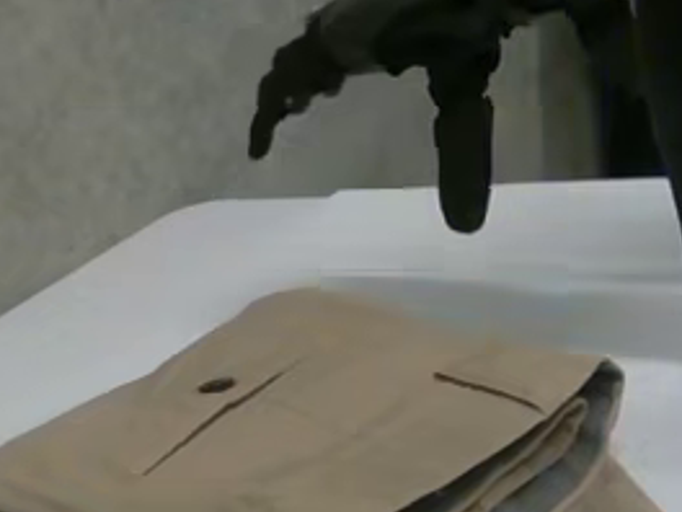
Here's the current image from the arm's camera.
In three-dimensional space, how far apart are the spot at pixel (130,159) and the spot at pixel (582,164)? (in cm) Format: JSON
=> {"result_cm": 114.6}
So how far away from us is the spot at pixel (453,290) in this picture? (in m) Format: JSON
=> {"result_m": 0.643}
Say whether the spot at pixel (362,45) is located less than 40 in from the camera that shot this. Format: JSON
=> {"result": true}
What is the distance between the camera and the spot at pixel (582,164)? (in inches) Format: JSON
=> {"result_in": 74.6}
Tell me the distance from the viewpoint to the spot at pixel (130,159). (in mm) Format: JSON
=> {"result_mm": 940}
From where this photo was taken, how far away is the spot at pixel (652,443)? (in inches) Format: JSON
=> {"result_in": 17.6}
